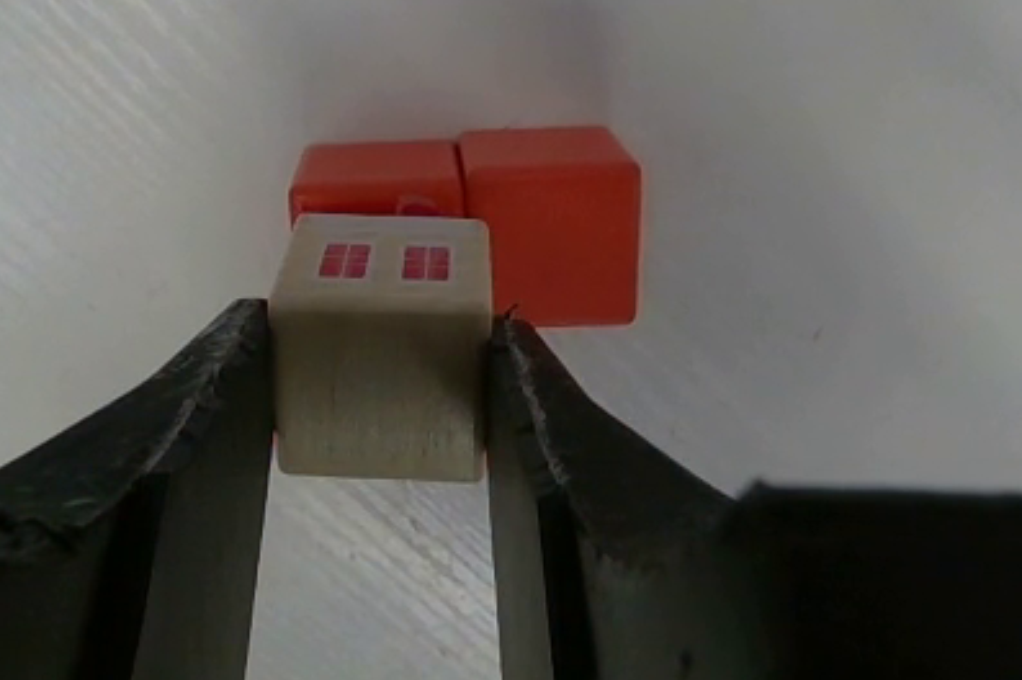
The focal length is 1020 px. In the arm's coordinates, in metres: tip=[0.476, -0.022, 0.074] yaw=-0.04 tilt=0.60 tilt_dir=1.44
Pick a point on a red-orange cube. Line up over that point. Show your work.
Red-orange cube: pixel (557, 191)
Going straight down, the gripper lands at: (381, 333)
Gap right in the image ≈ 0.030 m
Gap up in the image ≈ 0.014 m
Image right, in the arm's axes = (cos(yaw), sin(yaw)) = (cos(-0.04), sin(-0.04)) = (0.999, -0.040)
Image up, in the arm's axes = (-sin(yaw), cos(yaw)) = (0.040, 0.999)
Move = gap right × image right + gap up × image up = 0.030 × (0.999, -0.040) + 0.014 × (0.040, 0.999) = (0.031, 0.013) m
Goal = tip + move = (0.476, -0.022) + (0.031, 0.013) = (0.507, -0.009) m
Length of the move = √(0.031² + 0.013²) = 0.034 m
Lined up to begin with (within 0.02 m)? 0.034 ≥ 0.02, so no
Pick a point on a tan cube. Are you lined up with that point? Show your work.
Tan cube: pixel (379, 307)
Going straight down, the gripper lands at: (381, 333)
Gap right in the image ≈ 0.000 m
Gap up in the image ≈ 0.008 m
Image right, in the arm's axes = (cos(yaw), sin(yaw)) = (cos(-0.04), sin(-0.04)) = (0.999, -0.040)
Image up, in the arm's axes = (-sin(yaw), cos(yaw)) = (0.040, 0.999)
Move = gap right × image right + gap up × image up = 0.000 × (0.999, -0.040) + 0.008 × (0.040, 0.999) = (0.000, 0.008) m
Goal = tip + move = (0.476, -0.022) + (0.000, 0.008) = (0.476, -0.014) m
Length of the move = √(0.000² + 0.008²) = 0.008 m
Lined up (within 0.02 m)? 0.008 < 0.02, so yes
